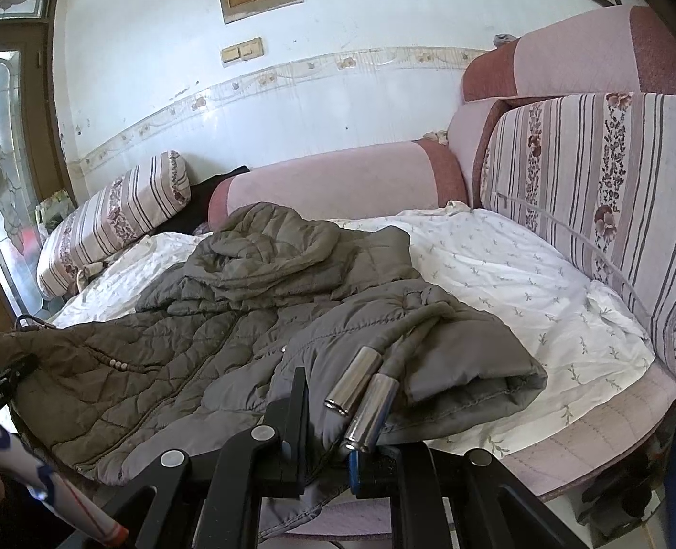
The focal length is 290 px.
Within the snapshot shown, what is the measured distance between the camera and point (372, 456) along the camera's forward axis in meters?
0.068

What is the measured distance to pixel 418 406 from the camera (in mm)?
79

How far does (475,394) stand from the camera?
8.1 cm

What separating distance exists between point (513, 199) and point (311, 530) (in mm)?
755

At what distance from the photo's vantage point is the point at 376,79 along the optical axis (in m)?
0.919

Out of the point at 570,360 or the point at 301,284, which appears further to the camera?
the point at 301,284

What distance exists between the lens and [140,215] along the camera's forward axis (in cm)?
82.3

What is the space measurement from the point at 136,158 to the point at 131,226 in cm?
47.2

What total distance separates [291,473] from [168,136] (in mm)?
1343

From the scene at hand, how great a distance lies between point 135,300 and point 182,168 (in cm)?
56.7

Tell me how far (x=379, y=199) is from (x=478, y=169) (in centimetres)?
32.3

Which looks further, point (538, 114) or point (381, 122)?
point (381, 122)

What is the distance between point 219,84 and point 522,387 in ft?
4.191

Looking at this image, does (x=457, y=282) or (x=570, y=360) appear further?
(x=457, y=282)

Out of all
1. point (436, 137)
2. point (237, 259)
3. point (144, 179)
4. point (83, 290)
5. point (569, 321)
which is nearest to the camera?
point (569, 321)

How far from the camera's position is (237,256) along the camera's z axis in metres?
0.426

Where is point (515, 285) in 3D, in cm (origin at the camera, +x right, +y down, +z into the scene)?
(28.4, 1.2, 40.7)

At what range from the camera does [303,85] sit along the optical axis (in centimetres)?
93.4

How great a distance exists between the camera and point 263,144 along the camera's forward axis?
1.036 m

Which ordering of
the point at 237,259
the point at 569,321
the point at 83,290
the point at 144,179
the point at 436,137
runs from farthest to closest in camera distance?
the point at 436,137, the point at 144,179, the point at 83,290, the point at 237,259, the point at 569,321

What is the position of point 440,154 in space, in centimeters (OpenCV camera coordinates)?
(32.3, -38.0, 83.2)

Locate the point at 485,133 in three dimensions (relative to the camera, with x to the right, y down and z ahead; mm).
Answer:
(436, -422, 715)

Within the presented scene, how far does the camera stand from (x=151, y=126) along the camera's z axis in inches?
38.49
